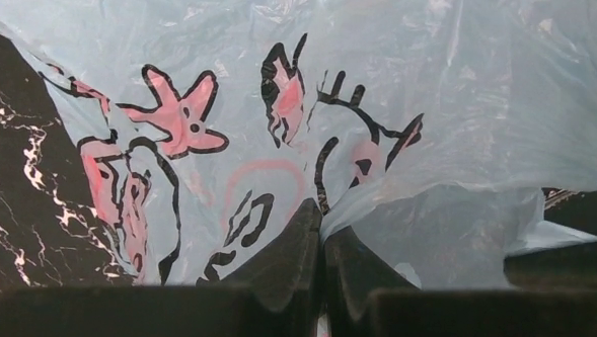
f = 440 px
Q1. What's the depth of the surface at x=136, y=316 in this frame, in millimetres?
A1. 34

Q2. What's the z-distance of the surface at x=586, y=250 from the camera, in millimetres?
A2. 98

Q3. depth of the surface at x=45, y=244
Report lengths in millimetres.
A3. 475

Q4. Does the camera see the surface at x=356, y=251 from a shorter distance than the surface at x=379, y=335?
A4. No.

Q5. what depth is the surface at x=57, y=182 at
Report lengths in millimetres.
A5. 446

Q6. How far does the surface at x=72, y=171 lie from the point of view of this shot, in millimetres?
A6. 439

